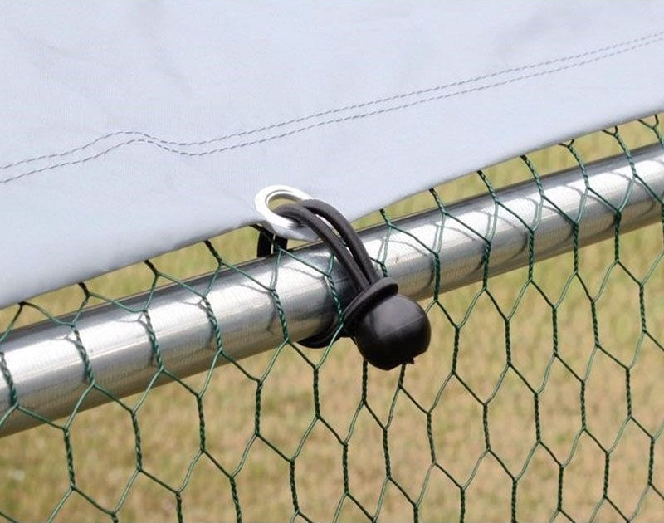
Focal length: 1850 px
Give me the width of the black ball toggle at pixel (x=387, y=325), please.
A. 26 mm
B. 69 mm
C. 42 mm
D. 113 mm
A
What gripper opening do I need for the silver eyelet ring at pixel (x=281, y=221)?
24 mm
